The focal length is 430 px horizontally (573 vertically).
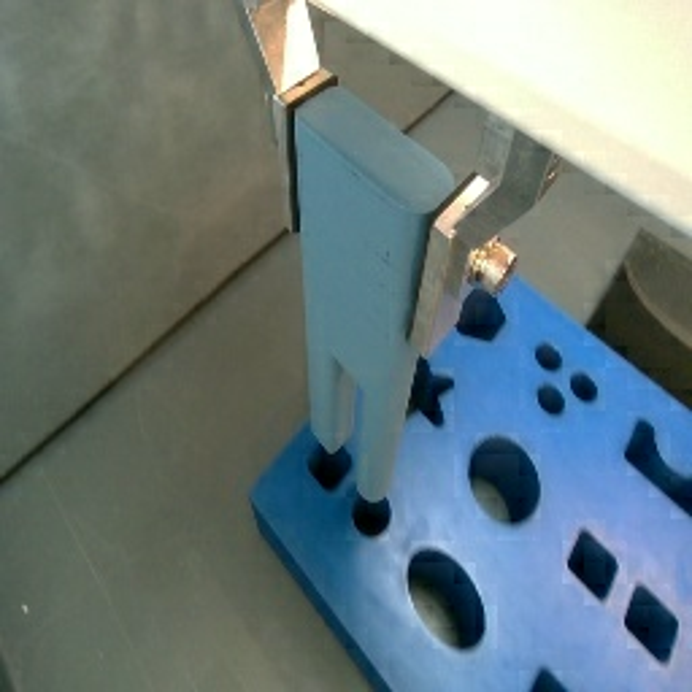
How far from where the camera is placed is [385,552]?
0.234m

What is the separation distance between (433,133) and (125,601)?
0.456 meters

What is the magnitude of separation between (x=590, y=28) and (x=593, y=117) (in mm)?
11

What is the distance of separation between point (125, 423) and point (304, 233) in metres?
0.233

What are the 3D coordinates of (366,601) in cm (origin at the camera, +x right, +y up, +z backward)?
(1.5, -10.0, -22.3)

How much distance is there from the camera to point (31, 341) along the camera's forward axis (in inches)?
11.64

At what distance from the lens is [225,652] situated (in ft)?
0.834

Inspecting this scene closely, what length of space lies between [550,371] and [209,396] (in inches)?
9.90

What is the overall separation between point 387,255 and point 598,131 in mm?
66

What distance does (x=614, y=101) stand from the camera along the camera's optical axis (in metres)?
0.064

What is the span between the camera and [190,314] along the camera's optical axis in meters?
0.367

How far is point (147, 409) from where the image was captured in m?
0.326

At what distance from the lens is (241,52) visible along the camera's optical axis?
372 millimetres

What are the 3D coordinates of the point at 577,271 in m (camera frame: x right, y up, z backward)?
(0.229, 0.056, -0.402)

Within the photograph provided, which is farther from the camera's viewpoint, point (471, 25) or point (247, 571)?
point (247, 571)

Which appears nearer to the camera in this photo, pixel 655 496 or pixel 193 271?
pixel 655 496

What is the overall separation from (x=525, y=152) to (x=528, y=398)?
0.699 feet

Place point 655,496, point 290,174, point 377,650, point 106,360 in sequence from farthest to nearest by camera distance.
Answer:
point 106,360 > point 655,496 > point 377,650 > point 290,174

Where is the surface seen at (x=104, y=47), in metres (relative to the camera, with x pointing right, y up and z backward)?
(-0.173, 0.168, -0.311)

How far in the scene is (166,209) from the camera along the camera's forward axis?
13.48 inches

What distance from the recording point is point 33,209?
0.292 m

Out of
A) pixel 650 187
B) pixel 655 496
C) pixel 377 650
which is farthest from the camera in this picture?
pixel 655 496

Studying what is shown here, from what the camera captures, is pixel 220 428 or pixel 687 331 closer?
pixel 220 428
